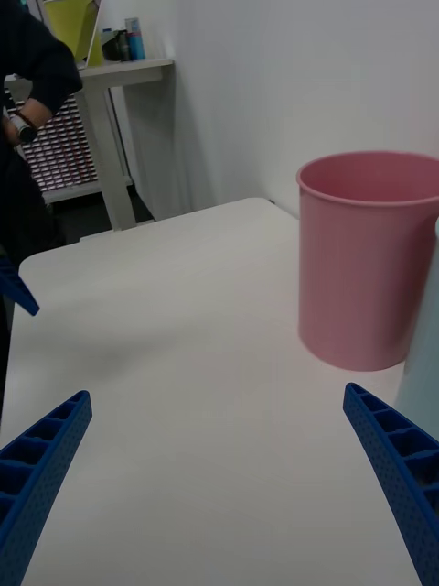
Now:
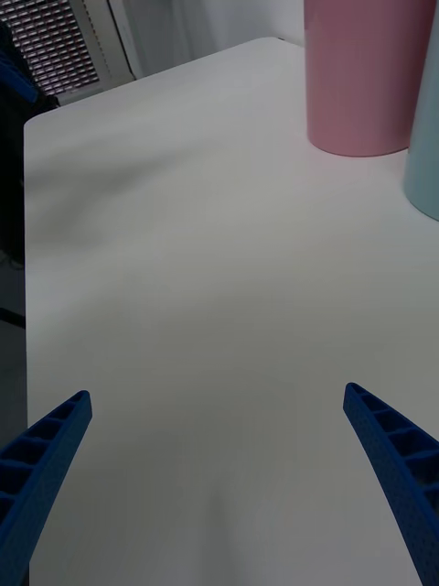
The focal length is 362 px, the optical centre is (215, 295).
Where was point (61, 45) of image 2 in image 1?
[68, 149]
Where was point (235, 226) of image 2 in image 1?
[227, 452]
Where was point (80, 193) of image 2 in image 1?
[68, 373]
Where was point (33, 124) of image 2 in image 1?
[31, 261]
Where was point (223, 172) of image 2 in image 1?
[216, 369]
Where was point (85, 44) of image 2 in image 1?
[90, 150]
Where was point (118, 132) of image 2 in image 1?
[113, 292]
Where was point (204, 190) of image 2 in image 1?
[196, 393]
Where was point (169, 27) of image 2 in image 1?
[169, 155]
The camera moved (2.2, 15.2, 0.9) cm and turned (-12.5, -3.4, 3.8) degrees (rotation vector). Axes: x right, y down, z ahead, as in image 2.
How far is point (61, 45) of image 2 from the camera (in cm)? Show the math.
In image 1: (68, 149)
Lens distortion: too large to triangulate
Estimated depth ≈ 277.8 cm
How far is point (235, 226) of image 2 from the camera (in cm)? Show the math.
In image 1: (227, 452)
Lens distortion: small
Corrected for the turn = (227, 452) rotated by (12.5, 3.4, -3.8) degrees = (254, 364)
Shift in y = 364 − 226 = 138 px
Pixels from centre = 364 − 295 = 69 px
Depth = (focal length × move down − pixels from centre × move ahead) / shift = (362 × 15.2 − 69 × 0.9) / 138 = (5502.4 − 62.1) / 138 = 5440.3 / 138 = 39.4 cm
